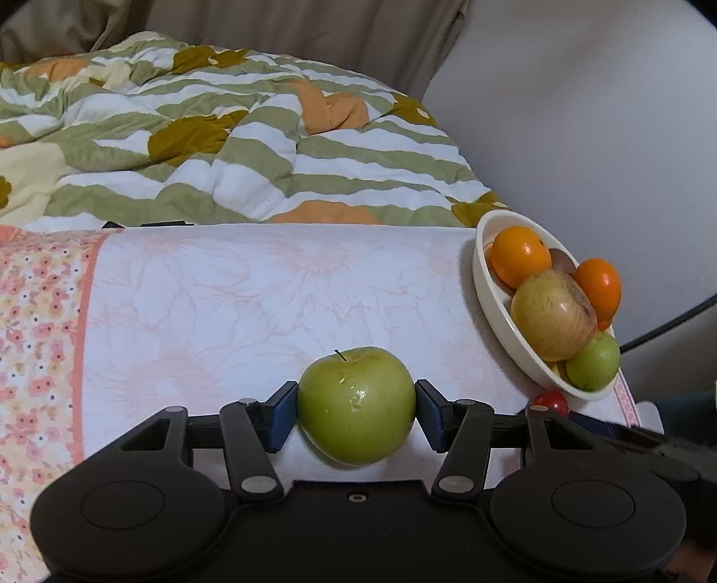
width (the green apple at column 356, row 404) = 50 millimetres.
